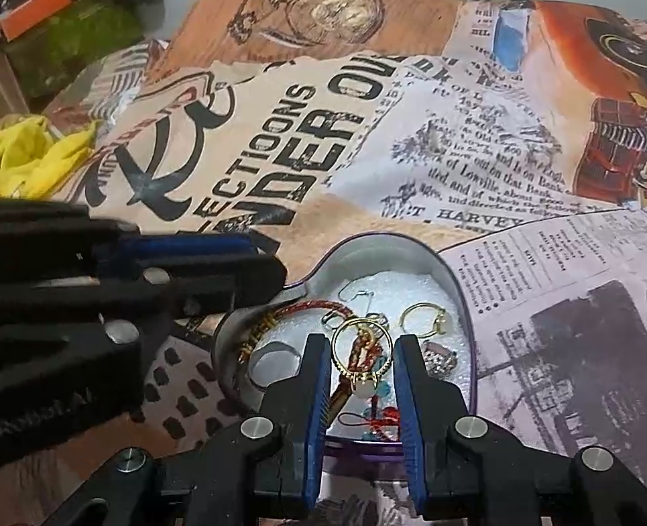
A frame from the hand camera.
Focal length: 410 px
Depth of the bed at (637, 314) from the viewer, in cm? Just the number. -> 15.2
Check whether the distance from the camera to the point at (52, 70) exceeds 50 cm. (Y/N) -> Y.
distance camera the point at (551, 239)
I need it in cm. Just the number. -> 19.4
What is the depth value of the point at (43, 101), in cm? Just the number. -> 133.4
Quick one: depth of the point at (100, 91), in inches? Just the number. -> 34.9
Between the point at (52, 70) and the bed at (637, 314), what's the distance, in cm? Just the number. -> 174.7
